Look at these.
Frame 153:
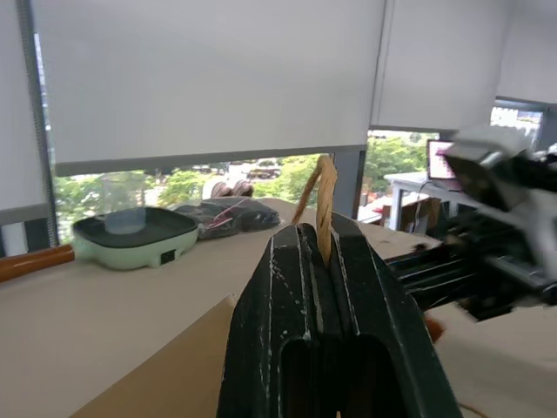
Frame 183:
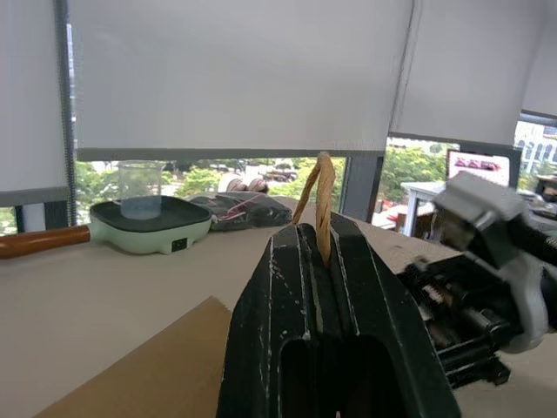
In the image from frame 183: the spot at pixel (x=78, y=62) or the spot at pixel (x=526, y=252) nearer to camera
The spot at pixel (x=526, y=252)

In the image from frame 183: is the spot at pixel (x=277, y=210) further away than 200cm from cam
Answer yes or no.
No

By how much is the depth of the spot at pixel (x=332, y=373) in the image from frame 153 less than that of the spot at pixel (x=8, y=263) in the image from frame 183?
39.8cm

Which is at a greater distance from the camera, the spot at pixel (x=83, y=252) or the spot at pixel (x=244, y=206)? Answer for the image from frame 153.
The spot at pixel (x=244, y=206)

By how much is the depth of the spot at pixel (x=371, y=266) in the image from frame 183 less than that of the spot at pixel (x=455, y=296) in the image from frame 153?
11.1cm

